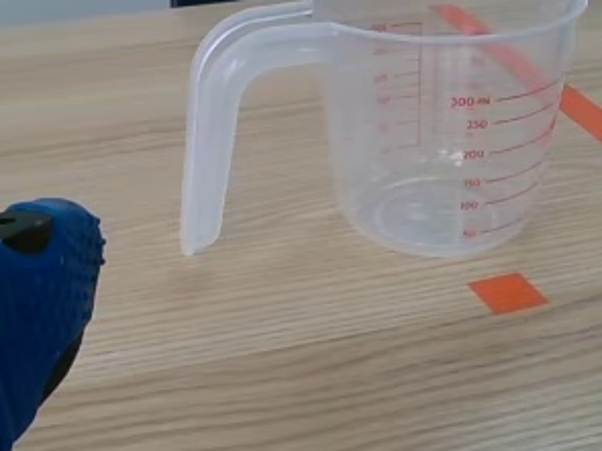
Taking the surface at [352, 45] as the closer one, how much farther is the surface at [476, 25], in cm? Just the number. -> 5.1
Check if the surface at [135, 433] is closer to camera than the surface at [556, 82]. -> Yes
From where this photo was taken, how far away is the surface at [111, 423], in cm? Just the number. -> 23.5
Need depth of the surface at [37, 288] from the camera. I need it in cm. Just the number. -> 10.0
